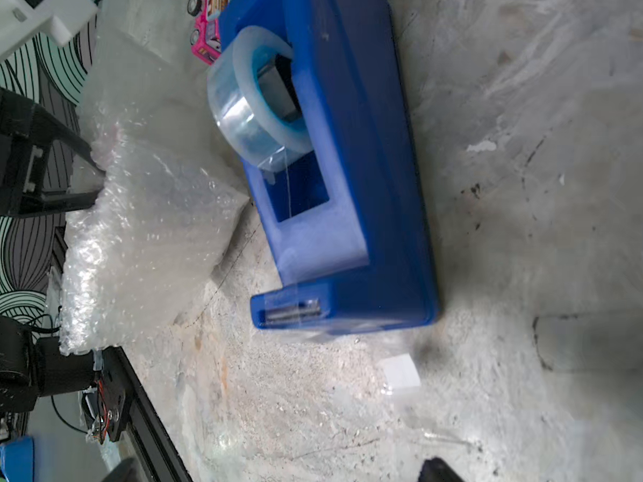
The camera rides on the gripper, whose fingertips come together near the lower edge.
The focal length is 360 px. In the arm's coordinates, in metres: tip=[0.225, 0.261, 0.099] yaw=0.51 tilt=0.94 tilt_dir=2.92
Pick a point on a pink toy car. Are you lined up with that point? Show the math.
Pink toy car: at (205, 6)
Spot straight below the gripper: (424, 416)
Error right in the picture: about -0.135 m
Error up in the picture: about 0.250 m
Picture right, in the arm's axes = (cos(yaw), sin(yaw)) = (cos(0.51), sin(0.51)) = (0.873, 0.488)
Picture up, in the arm's axes = (-sin(yaw), cos(yaw)) = (-0.488, 0.873)
Move = error right * picture right + error up * picture up = -0.135 * (0.873, 0.488) + 0.250 * (-0.488, 0.873) = (-0.240, 0.152) m
New position = tip + move = (0.225, 0.261) + (-0.240, 0.152) = (-0.015, 0.413) m
Distance to move = sqrt((-0.240)^2 + 0.152^2) = 0.284 m
Lined up (within 0.02 m)? 0.284 >= 0.02, so no
